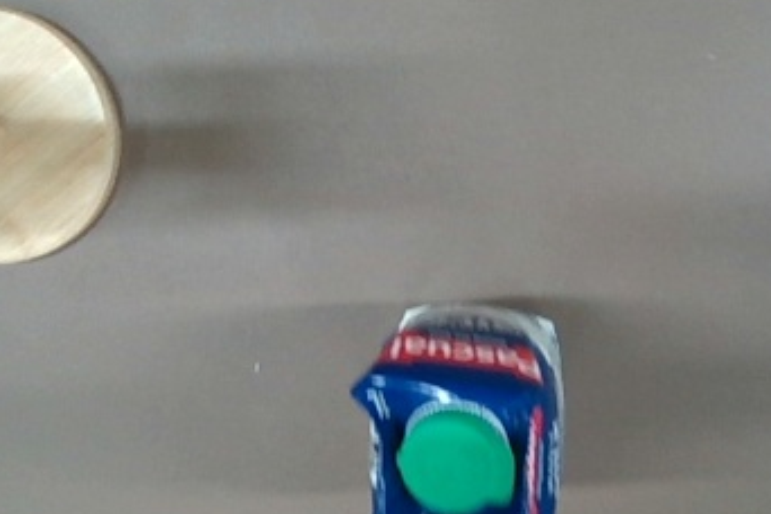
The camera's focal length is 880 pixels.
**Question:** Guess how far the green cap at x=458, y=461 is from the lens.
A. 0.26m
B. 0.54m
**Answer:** A

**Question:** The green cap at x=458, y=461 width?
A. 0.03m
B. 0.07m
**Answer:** A

